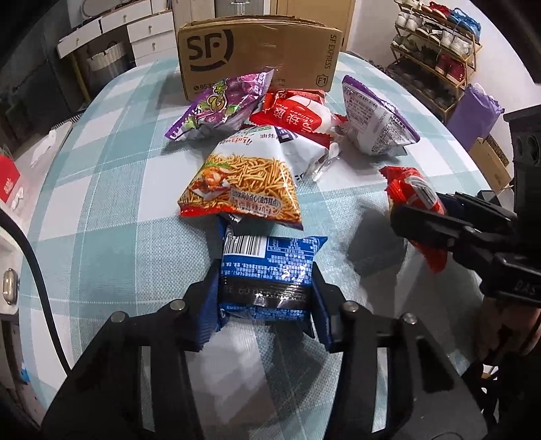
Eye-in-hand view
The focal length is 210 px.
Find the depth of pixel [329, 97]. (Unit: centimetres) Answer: Estimated at 27.8 cm.
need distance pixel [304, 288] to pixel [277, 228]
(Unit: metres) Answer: Close to 0.058 m.
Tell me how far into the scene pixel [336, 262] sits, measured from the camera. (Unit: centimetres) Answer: Roughly 14.1 cm from the viewpoint.
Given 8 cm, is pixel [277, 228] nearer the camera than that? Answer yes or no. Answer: no
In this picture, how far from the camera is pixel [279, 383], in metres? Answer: That's 0.096 m.
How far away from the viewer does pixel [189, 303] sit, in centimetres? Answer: Close to 7.7 cm.
